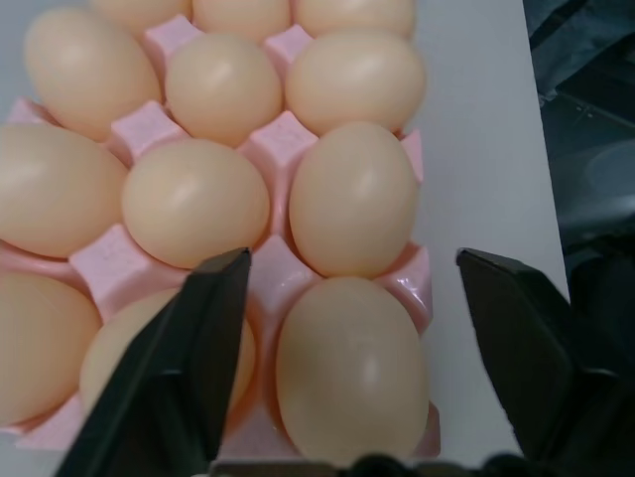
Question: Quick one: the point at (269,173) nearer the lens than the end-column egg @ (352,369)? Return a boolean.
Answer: false

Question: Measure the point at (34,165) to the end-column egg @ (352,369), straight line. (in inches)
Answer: Just about 3.8 inches.

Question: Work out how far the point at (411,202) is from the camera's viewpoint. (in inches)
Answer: That's 4.1 inches.

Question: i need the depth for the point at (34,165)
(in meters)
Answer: Approximately 0.103 meters.

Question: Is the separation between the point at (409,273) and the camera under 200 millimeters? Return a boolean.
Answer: true

